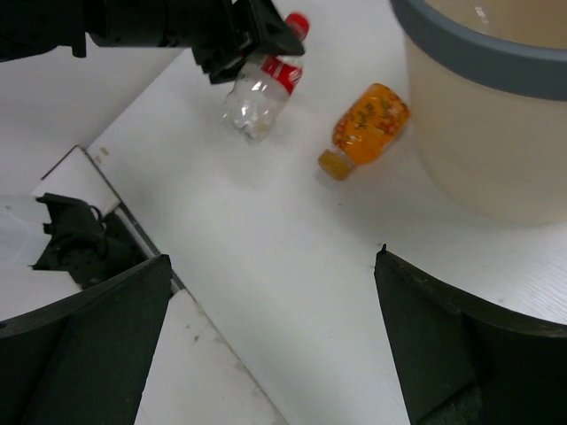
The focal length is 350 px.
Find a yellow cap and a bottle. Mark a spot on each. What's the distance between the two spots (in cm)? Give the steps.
Yellow cap: pixel (335, 164), depth: about 41.7 cm
Bottle: pixel (376, 117), depth: about 40.3 cm
Offset in the image plane: about 7.0 cm
Depth offset = 41.7 - 40.3 = 1.4 cm
Distance = sqrt(offset in the image plane^2 + depth offset^2) = sqrt(7.0^2 + 1.4^2) = 7.1 cm
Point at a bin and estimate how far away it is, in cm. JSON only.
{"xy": [489, 95], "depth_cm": 19.1}
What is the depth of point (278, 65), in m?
0.375
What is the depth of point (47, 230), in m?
0.370
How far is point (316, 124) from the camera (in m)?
0.490
